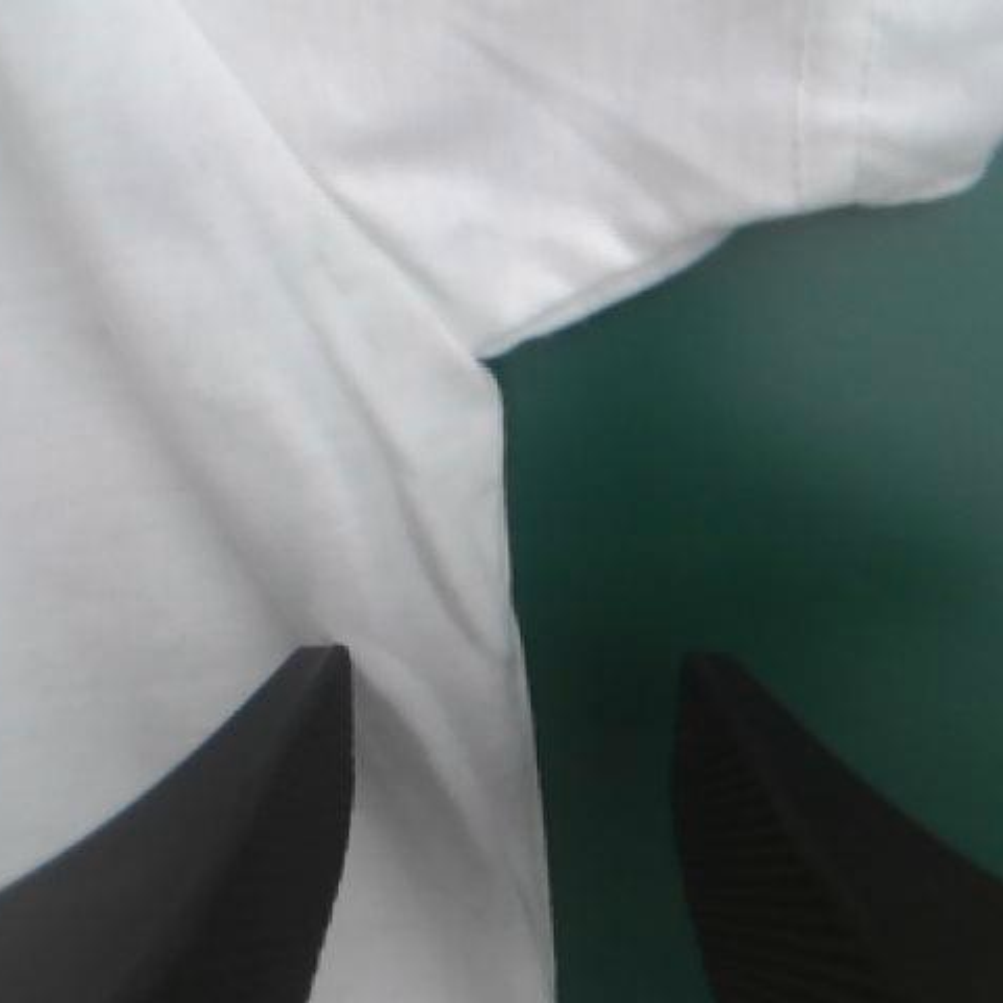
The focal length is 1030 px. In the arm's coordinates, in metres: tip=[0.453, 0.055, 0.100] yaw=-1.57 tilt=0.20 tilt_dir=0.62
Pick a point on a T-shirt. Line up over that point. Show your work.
T-shirt: at (184, 266)
Spot straight below the gripper: (523, 681)
Gap right in the picture ≈ -0.040 m
Gap up in the picture ≈ 0.052 m
Picture right, in the arm's axes = (cos(yaw), sin(yaw)) = (cos(-1.57), sin(-1.57)) = (0.001, -1.000)
Picture up, in the arm's axes = (-sin(yaw), cos(yaw)) = (1.000, 0.001)
Move = gap right × picture right + gap up × picture up = -0.040 × (0.001, -1.000) + 0.052 × (1.000, 0.001) = (0.052, 0.040) m
Target = tip + move = (0.453, 0.055) + (0.052, 0.040) = (0.505, 0.095) m
Distance to move = √(0.052² + 0.040²) = 0.066 m
Lined up before the move (within 0.02 m)? 0.066 ≥ 0.02, so no
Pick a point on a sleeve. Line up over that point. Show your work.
Sleeve: at (538, 155)
Spot straight below the gripper: (523, 681)
Gap right in the picture ≈ 0.001 m
Gap up in the picture ≈ 0.066 m
Picture right, in the arm's axes = (cos(yaw), sin(yaw)) = (cos(-1.57), sin(-1.57)) = (0.001, -1.000)
Picture up, in the arm's axes = (-sin(yaw), cos(yaw)) = (1.000, 0.001)
Move = gap right × picture right + gap up × picture up = 0.001 × (0.001, -1.000) + 0.066 × (1.000, 0.001) = (0.066, -0.001) m
Target = tip + move = (0.453, 0.055) + (0.066, -0.001) = (0.519, 0.054) m
Distance to move = √(0.066² + (-0.001)²) = 0.066 m
Lined up before the move (within 0.02 m)? 0.066 ≥ 0.02, so no
